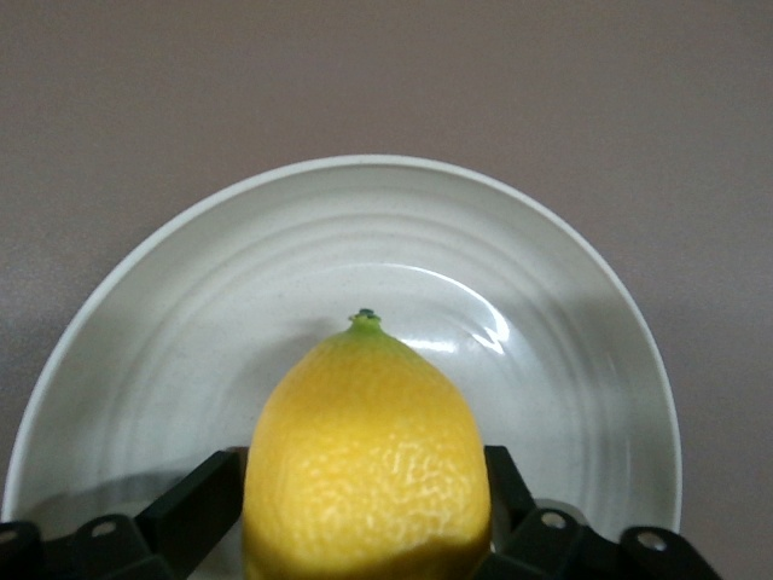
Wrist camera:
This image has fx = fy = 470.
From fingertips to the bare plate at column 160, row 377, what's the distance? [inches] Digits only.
2.9
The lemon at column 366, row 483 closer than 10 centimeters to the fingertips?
Yes
